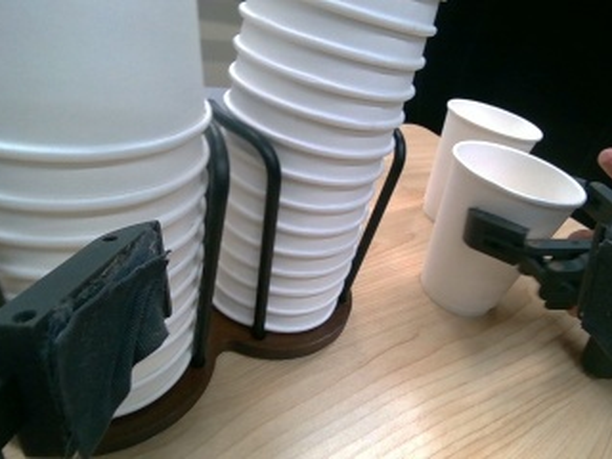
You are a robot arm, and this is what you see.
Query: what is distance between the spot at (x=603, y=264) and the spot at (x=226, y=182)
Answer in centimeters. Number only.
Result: 12.6
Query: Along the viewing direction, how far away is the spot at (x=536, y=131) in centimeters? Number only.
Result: 36.7
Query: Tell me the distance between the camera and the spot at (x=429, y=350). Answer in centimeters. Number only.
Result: 26.9
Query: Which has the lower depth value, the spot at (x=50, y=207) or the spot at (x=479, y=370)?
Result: spot at (x=50, y=207)
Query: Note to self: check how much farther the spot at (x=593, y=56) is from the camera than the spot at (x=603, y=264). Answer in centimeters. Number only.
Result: 97.2
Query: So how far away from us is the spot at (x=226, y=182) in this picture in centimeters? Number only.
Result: 16.4
